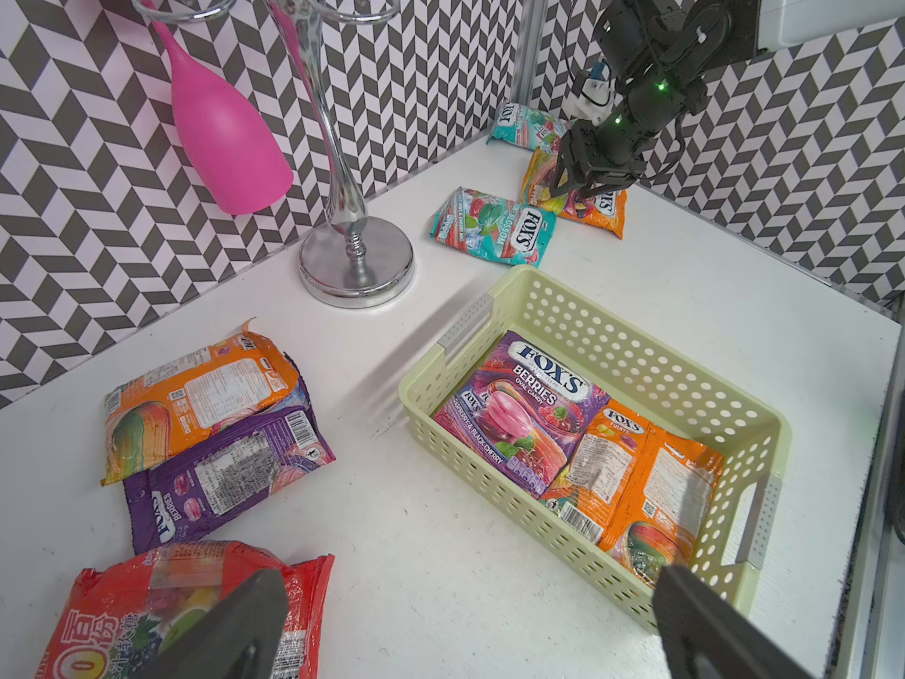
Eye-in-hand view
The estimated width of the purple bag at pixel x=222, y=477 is 3 in.
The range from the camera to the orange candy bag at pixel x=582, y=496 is 14 in.
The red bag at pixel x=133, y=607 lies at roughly 10 in from the camera.
